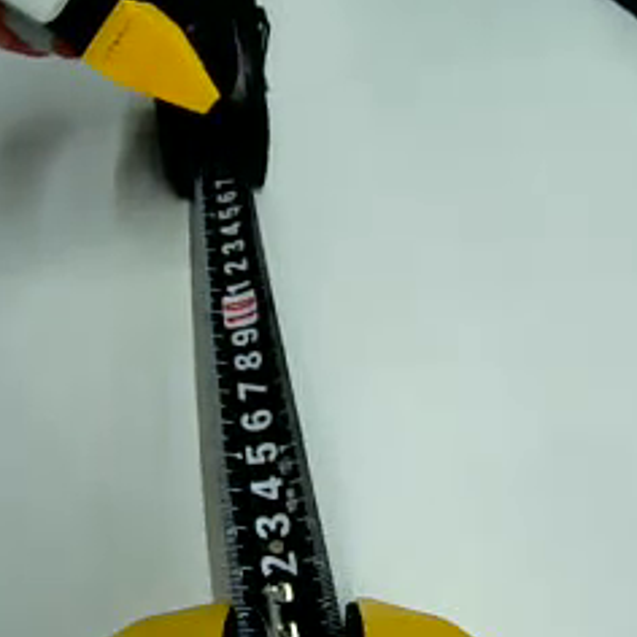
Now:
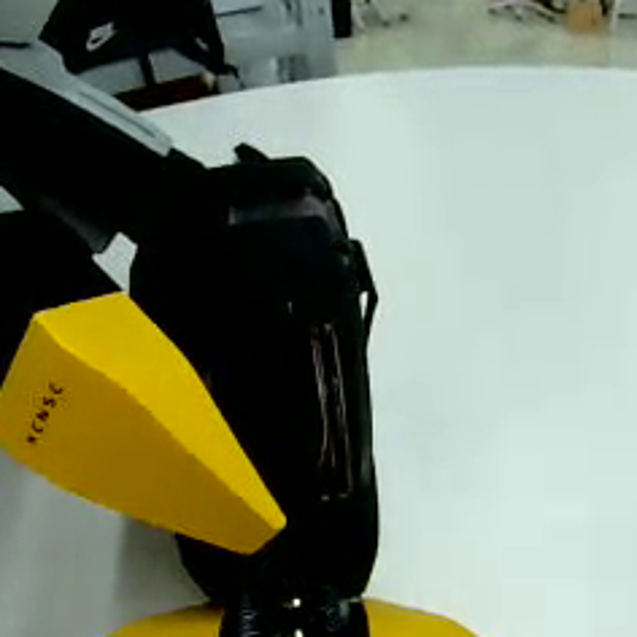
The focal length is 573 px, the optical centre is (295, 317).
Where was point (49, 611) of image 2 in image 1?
[60, 243]
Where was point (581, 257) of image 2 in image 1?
[439, 64]
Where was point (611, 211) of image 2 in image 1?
[473, 43]
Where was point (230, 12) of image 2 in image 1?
out of view
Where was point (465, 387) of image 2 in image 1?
[339, 122]
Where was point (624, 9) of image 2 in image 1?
out of view
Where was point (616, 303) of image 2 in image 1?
[458, 88]
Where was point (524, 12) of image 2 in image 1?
out of view
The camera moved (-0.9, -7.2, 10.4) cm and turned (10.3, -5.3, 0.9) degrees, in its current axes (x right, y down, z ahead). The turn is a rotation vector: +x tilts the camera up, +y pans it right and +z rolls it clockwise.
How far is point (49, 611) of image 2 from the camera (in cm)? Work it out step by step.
Same point in image 1: (60, 243)
Lens distortion: too large to triangulate
Depth by eye ≈ 13.8 cm
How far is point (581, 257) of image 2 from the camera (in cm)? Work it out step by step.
Same point in image 1: (439, 64)
Lens distortion: too large to triangulate
Depth by eye ≈ 23.0 cm
